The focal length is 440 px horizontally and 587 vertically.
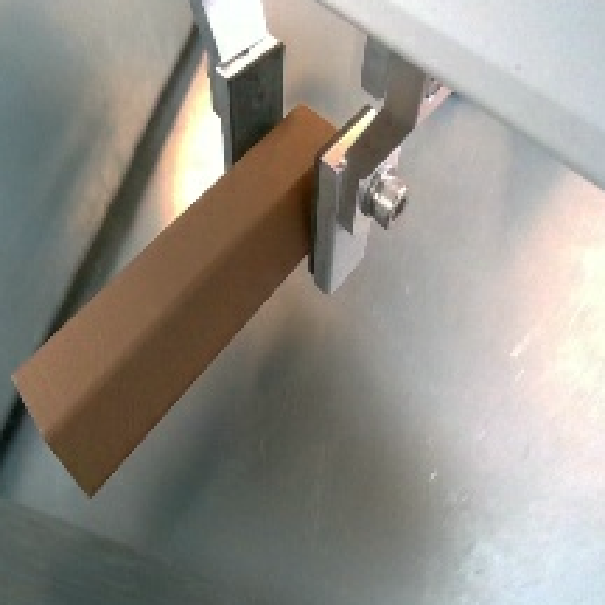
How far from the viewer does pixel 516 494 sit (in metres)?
0.147

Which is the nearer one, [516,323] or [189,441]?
[189,441]

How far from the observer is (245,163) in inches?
4.96

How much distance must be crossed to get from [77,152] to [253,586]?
0.147 metres

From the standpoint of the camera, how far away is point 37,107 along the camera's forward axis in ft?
0.560

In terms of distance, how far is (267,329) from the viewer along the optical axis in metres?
0.172

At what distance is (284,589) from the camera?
5.17 inches

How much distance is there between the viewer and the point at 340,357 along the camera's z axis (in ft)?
0.550

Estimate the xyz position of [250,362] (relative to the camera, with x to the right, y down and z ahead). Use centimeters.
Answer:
(-2.0, 1.7, 16.5)

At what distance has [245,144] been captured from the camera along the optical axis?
0.138m

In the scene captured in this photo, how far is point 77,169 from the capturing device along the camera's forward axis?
0.178 meters

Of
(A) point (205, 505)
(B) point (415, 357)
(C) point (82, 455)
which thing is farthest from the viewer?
(B) point (415, 357)

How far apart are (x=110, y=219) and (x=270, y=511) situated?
120mm

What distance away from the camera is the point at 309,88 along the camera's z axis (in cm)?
24.0

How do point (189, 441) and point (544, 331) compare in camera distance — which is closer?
point (189, 441)

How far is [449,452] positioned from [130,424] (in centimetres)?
10.5

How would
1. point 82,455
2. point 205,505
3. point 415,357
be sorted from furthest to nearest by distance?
point 415,357
point 205,505
point 82,455

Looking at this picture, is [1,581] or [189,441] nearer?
[1,581]

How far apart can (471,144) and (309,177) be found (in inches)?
5.12

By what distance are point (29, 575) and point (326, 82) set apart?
8.47 inches

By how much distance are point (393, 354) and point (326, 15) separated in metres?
0.184

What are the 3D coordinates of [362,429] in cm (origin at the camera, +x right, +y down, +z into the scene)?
(2.1, 3.4, 15.5)

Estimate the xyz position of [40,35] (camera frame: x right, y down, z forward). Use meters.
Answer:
(-0.112, -0.086, 0.178)
